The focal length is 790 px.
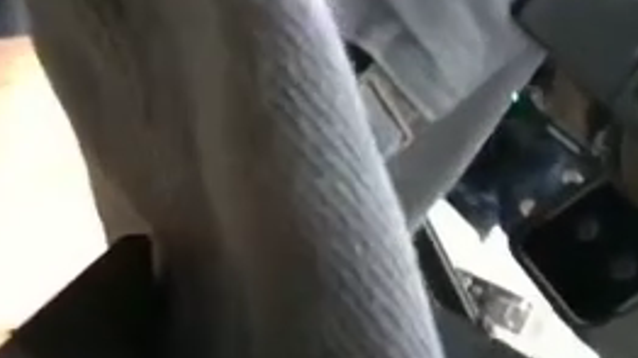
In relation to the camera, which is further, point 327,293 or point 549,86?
point 549,86

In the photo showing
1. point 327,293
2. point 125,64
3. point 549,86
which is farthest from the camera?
point 549,86

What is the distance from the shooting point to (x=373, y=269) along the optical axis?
0.068m

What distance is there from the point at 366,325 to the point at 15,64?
10.72 inches

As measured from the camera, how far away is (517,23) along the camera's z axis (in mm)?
204

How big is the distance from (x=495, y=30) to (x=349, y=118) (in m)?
0.143

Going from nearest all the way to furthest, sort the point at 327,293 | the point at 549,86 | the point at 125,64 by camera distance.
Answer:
1. the point at 327,293
2. the point at 125,64
3. the point at 549,86

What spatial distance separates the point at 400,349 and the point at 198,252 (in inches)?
1.09

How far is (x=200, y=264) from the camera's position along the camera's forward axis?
86 mm

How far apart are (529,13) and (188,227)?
0.460 ft

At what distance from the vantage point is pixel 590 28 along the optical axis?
0.208m

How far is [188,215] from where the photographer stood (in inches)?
3.40

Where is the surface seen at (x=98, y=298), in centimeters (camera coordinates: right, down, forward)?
(-2.3, 1.3, 8.1)

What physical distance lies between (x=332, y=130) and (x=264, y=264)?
0.013 metres

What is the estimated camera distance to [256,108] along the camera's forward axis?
6.8 cm

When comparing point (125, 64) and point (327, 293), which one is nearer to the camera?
point (327, 293)

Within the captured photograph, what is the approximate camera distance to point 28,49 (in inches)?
12.09

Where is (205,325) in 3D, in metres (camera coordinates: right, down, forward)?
(-0.013, 0.016, 0.087)

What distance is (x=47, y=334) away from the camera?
71 millimetres

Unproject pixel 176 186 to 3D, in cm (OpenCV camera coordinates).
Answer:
(-1.6, 0.1, 8.7)

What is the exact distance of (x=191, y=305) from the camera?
0.292ft

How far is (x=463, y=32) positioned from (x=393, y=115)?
2.6cm
